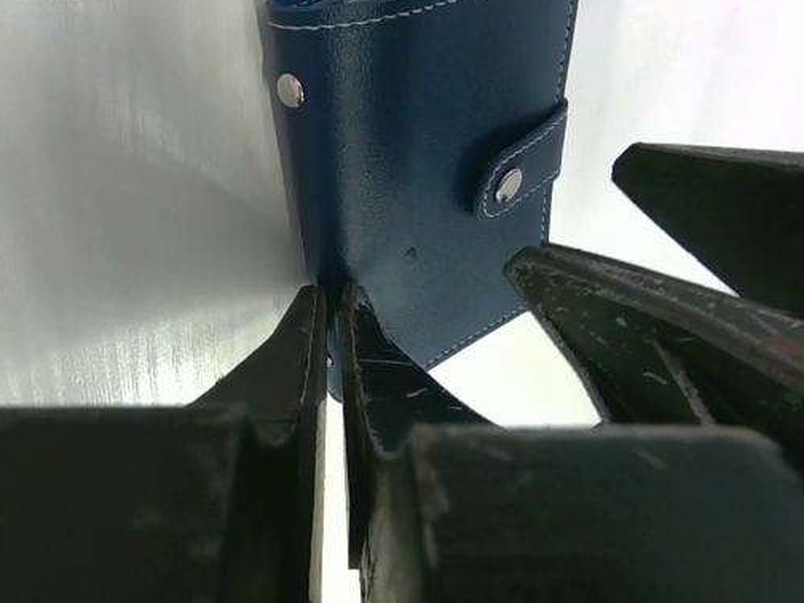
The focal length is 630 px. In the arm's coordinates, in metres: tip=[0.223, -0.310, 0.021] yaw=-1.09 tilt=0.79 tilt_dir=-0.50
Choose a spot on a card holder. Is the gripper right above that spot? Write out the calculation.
Card holder: pixel (420, 69)
Spot straight below the gripper: (310, 285)
Gap right in the picture: about 0.015 m
Gap up in the picture: about 0.055 m
Picture right, in the arm's axes = (cos(yaw), sin(yaw)) = (cos(-1.09), sin(-1.09)) = (0.462, -0.887)
Picture up, in the arm's axes = (-sin(yaw), cos(yaw)) = (0.887, 0.462)
Move = gap right * picture right + gap up * picture up = 0.015 * (0.462, -0.887) + 0.055 * (0.887, 0.462) = (0.056, 0.012) m
Goal = tip + move = (0.223, -0.310) + (0.056, 0.012) = (0.279, -0.298) m
Length of the move = sqrt(0.056^2 + 0.012^2) = 0.057 m
Lined up (within 0.02 m)? 0.057 >= 0.02, so no
